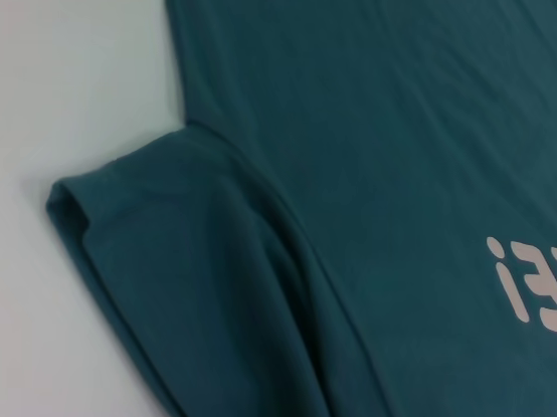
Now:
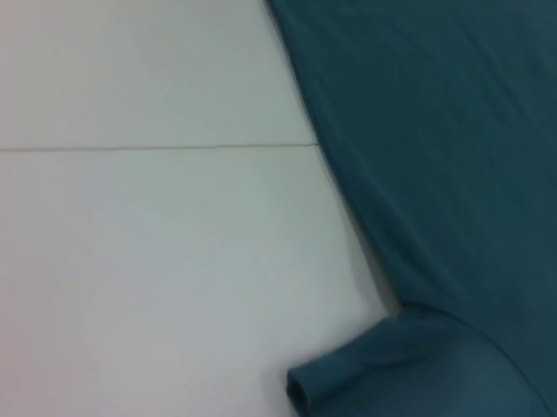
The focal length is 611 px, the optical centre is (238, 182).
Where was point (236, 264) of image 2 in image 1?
[4, 18]
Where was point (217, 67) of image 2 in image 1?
out of view
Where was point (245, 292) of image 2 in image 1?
[6, 49]
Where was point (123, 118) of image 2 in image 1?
out of view
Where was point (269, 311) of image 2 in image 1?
[32, 78]
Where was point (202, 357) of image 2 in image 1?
out of view
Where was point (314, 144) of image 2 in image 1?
out of view
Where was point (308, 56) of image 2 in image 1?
out of view
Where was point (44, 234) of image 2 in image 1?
out of view
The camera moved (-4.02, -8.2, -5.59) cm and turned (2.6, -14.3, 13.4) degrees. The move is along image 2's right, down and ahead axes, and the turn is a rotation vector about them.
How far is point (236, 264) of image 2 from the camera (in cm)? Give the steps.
Match in image 1: (4, 18)
Lens distortion: small
Without the rotation = (4, 18) rotated by (-2.6, 14.3, -13.4) degrees = (141, 94)
Shift in y = 94 − 264 = -170 px
Pixels from centre = 94 − 182 = -88 px
Depth = (focal length × move down − pixels from centre × move ahead) ÷ shift = (611 × (-8.2) − (-88) × (-5.59)) ÷ (-170) = (-5010.2 − 491.92) ÷ (-170) = -5502.12 ÷ (-170) = 32.4 cm
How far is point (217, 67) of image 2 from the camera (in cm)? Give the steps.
Match in image 1: out of view, so can't triangulate
Estimated depth ≈ 43.4 cm
